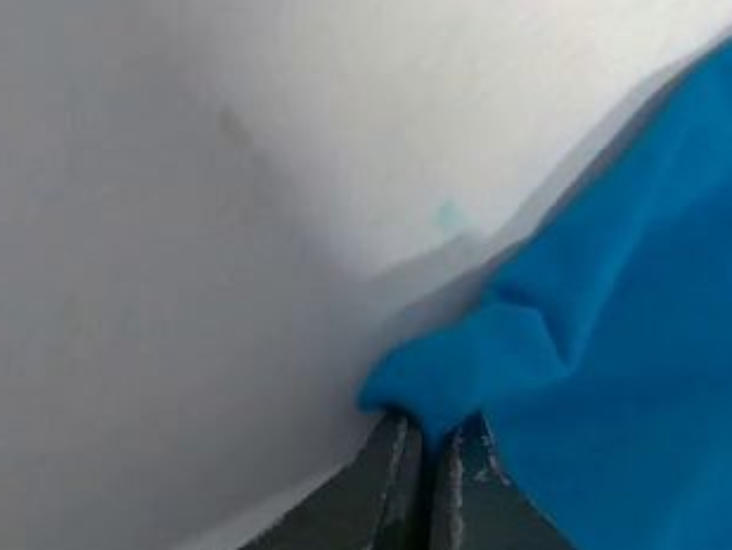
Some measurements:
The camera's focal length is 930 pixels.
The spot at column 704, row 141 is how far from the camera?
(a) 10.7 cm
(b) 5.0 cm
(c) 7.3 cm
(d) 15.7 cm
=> d
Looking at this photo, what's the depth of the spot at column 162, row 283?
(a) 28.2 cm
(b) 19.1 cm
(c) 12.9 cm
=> c
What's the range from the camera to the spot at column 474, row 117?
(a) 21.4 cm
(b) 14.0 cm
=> b
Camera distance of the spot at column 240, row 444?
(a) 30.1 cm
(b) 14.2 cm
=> b
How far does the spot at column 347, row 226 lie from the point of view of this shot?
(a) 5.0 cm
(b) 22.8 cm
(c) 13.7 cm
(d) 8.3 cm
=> c
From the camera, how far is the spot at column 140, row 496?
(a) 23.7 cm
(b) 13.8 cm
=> b
